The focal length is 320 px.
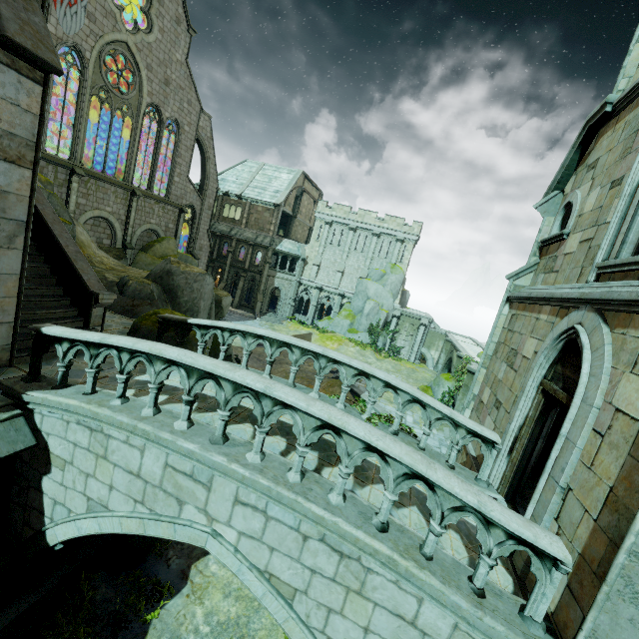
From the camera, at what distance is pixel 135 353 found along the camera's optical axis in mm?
5379

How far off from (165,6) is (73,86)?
13538 mm

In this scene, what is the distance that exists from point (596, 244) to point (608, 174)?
176 centimetres

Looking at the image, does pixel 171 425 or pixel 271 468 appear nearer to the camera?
pixel 271 468

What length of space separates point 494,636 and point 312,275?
134 ft

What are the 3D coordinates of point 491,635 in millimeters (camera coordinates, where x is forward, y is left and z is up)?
(3744, -2018, -3703)

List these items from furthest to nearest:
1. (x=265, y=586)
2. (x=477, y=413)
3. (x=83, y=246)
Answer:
(x=83, y=246) > (x=477, y=413) > (x=265, y=586)

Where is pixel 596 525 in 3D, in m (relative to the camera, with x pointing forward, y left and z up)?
(3.85, -3.34, -2.49)

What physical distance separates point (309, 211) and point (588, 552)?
52087 mm

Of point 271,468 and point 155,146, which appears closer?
point 271,468

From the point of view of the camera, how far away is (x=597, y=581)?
141 inches

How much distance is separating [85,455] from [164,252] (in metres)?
27.0

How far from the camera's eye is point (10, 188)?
6020mm

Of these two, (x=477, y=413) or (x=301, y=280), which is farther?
(x=301, y=280)

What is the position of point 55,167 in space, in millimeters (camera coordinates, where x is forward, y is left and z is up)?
(20781, 17177, 9904)

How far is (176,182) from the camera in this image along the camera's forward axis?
30.7 metres

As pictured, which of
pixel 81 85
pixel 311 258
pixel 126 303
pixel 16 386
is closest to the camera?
pixel 16 386

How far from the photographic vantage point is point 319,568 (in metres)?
4.50

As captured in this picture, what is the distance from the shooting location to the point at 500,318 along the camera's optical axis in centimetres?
999

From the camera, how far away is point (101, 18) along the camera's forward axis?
68.6 ft

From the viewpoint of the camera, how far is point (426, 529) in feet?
17.1

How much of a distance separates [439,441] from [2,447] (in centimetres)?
2069

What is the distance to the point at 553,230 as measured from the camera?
8.80m
